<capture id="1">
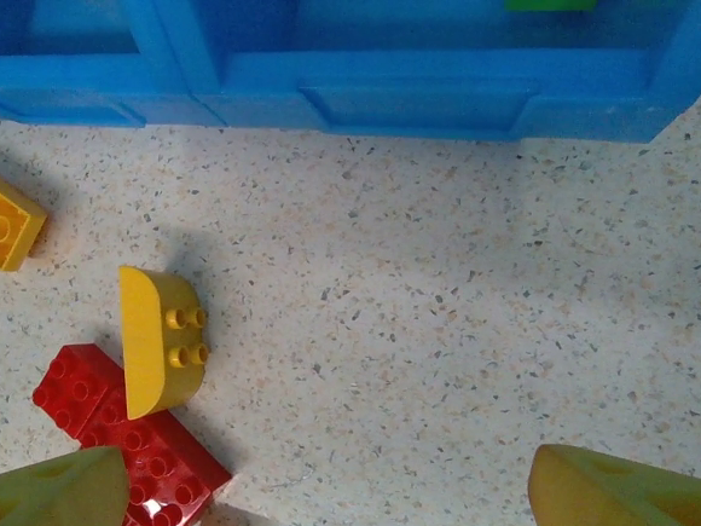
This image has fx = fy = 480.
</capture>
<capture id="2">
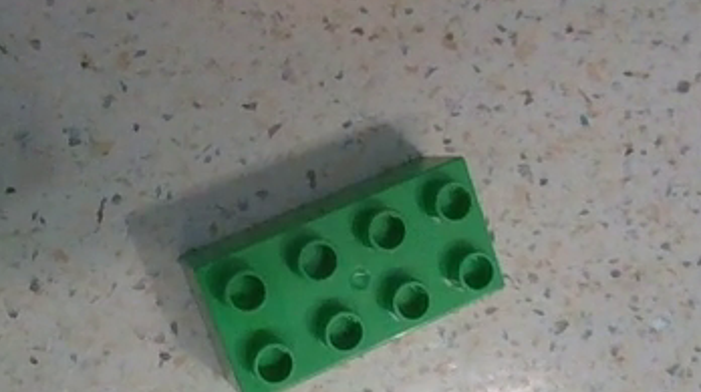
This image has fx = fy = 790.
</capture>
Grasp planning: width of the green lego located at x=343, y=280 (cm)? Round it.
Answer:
3
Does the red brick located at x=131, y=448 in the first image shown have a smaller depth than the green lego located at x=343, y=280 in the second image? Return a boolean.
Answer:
False
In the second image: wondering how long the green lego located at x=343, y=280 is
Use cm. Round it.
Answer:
6
